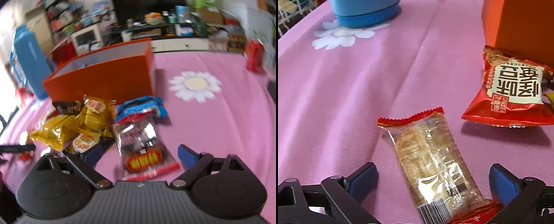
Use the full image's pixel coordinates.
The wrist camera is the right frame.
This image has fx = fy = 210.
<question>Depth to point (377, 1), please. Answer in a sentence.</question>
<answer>In this image, the depth of point (377, 1) is roughly 0.300 meters.</answer>
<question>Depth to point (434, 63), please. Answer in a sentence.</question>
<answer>In this image, the depth of point (434, 63) is roughly 0.244 meters.</answer>
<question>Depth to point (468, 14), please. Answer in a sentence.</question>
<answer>In this image, the depth of point (468, 14) is roughly 0.345 meters.</answer>
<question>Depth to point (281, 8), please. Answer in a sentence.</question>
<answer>In this image, the depth of point (281, 8) is roughly 0.944 meters.</answer>
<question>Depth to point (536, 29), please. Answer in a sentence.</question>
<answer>In this image, the depth of point (536, 29) is roughly 0.177 meters.</answer>
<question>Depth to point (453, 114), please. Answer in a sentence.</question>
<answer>In this image, the depth of point (453, 114) is roughly 0.192 meters.</answer>
